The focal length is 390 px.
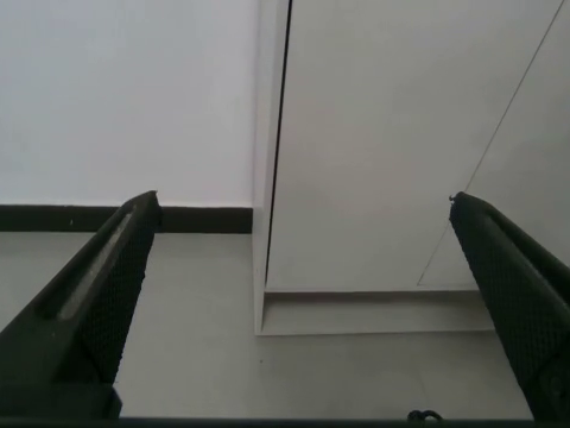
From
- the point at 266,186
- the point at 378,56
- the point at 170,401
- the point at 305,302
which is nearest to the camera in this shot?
the point at 378,56

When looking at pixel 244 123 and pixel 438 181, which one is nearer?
pixel 438 181

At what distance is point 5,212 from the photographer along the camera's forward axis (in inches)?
27.56

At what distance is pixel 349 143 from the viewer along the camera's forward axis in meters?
0.398

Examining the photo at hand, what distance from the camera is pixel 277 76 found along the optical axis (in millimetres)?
340

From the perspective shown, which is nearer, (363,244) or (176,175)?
(363,244)

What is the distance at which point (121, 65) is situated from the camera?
574mm

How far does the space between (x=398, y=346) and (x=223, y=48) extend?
1.791 feet

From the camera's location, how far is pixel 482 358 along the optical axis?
63.8cm

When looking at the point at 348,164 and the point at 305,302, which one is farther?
the point at 305,302

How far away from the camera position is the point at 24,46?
0.543 meters

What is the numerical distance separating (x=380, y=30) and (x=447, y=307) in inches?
20.10

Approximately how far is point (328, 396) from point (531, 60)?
493 millimetres

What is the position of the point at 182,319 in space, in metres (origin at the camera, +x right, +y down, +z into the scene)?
(-0.171, 0.175, 0.638)

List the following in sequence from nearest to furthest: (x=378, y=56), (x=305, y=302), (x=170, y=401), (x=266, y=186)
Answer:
(x=378, y=56) → (x=266, y=186) → (x=170, y=401) → (x=305, y=302)

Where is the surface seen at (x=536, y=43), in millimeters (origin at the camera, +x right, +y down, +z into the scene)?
(231, -157, 359)

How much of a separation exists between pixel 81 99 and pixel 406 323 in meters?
0.643

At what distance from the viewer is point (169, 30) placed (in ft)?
1.803

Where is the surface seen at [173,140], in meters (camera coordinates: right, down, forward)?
(-0.190, -0.125, 0.659)

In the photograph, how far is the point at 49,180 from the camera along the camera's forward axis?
678 millimetres

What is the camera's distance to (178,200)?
0.735m

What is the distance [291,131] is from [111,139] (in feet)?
1.321

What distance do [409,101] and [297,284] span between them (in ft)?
0.928
